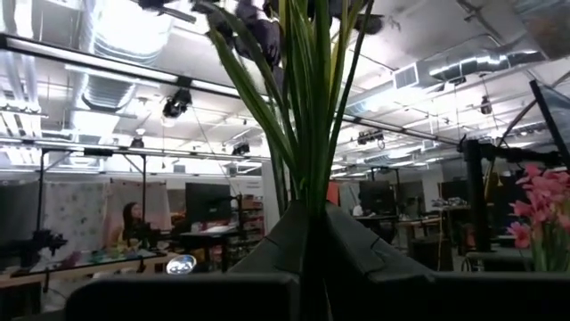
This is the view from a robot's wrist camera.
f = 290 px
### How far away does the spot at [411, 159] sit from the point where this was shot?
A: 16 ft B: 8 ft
A

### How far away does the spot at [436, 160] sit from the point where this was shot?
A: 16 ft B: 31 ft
A

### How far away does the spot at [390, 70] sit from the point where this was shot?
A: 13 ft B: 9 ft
A

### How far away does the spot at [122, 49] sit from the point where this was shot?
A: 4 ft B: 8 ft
B

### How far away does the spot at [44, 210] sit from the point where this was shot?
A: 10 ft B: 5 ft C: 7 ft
A

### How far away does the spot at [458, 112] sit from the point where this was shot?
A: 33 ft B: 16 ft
B

